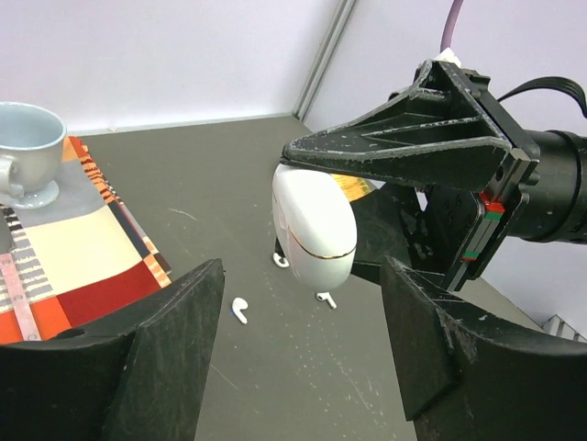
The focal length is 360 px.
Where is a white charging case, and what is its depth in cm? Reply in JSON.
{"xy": [315, 224], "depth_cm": 12.3}
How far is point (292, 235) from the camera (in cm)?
12.9
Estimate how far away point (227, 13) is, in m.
0.612
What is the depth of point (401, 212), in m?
0.195
